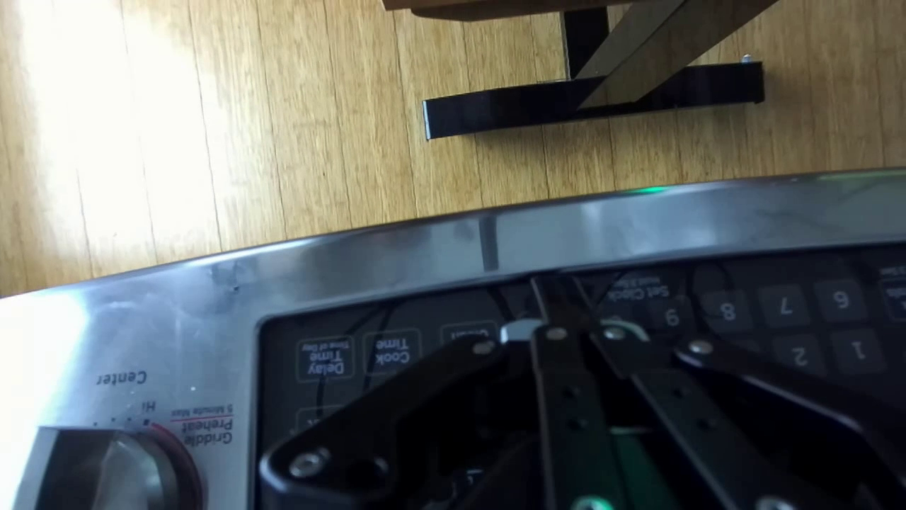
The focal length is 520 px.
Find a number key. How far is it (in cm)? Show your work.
Pixel: (786, 305)
Edges: (780, 285), (786, 327)
Size in the image = √((786 - 780)² + (327 - 285)²) = 42 px
Actual size ≈ 1.4 cm
Depth = focal length × actual size / size in the image = 520 × 1.4 / 42 = 17.3 cm
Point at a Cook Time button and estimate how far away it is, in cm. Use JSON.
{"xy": [392, 353], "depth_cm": 17.4}
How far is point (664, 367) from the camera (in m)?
0.110
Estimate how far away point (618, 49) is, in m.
0.627
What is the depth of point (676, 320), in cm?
17.5
